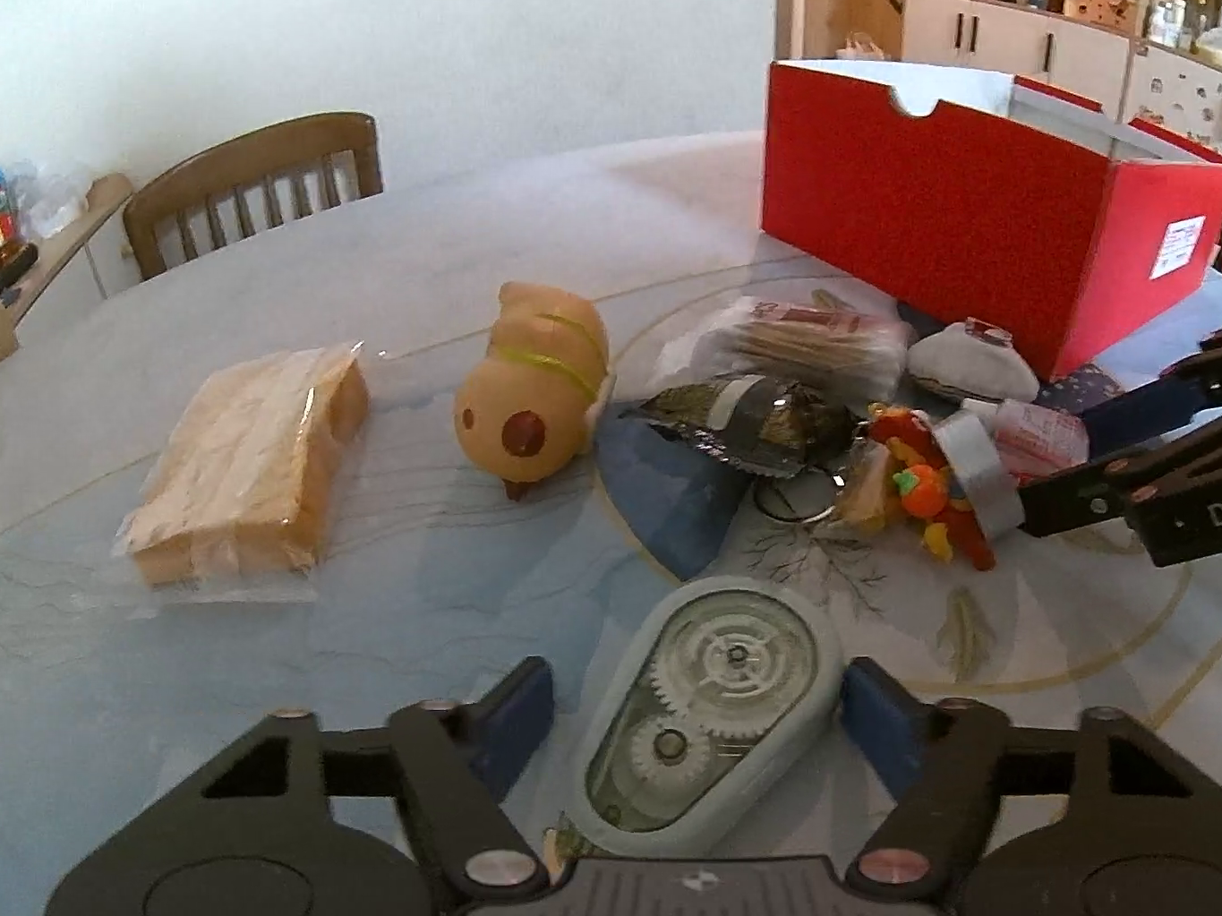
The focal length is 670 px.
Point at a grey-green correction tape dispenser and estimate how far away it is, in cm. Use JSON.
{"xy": [713, 710], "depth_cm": 14.6}
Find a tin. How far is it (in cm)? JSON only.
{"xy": [977, 467], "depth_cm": 18.5}
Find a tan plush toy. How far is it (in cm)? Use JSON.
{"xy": [534, 398], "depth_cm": 19.6}
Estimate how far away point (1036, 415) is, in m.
0.207
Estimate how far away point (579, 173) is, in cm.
47.3
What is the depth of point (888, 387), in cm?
23.6
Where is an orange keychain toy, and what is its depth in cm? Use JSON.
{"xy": [928, 485], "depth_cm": 18.5}
